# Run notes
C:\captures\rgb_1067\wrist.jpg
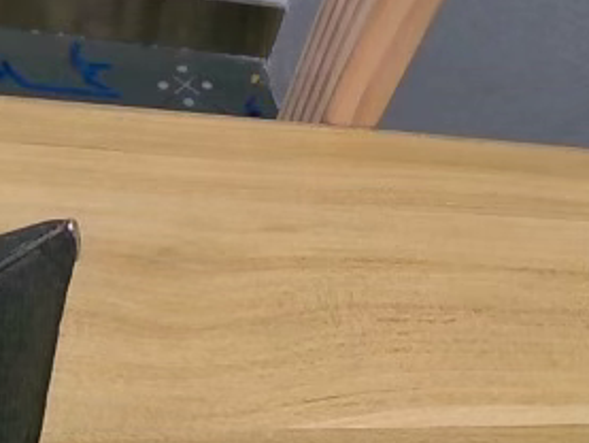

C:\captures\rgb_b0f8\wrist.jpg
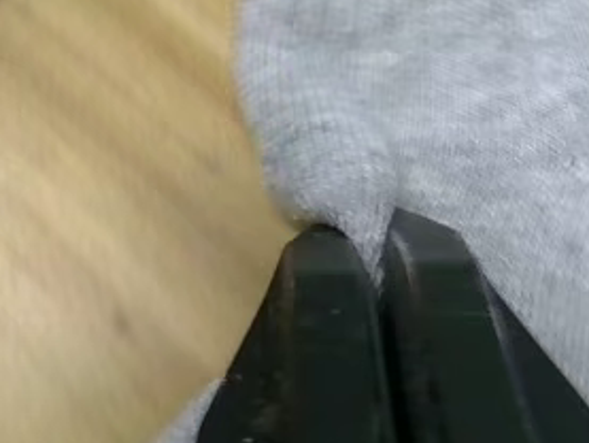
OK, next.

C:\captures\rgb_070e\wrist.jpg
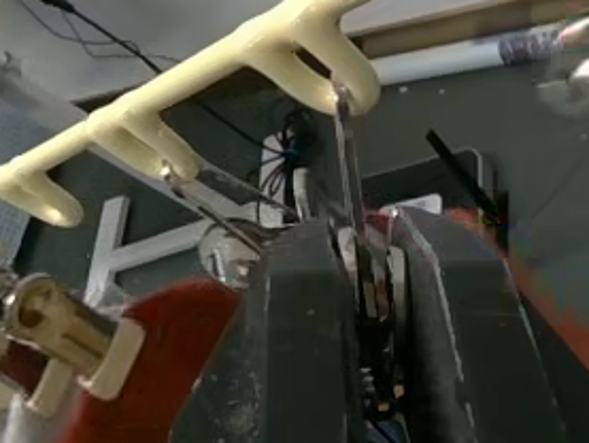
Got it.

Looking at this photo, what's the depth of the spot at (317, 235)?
9.1 centimeters
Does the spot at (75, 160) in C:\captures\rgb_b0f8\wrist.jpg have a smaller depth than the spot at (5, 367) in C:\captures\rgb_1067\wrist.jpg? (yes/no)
no
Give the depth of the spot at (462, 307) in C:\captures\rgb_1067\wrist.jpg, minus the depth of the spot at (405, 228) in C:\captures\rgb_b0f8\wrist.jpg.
15.7 centimeters
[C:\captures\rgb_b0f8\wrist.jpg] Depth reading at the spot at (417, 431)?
6.5 centimeters
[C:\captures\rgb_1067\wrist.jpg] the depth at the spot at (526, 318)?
24.7 centimeters
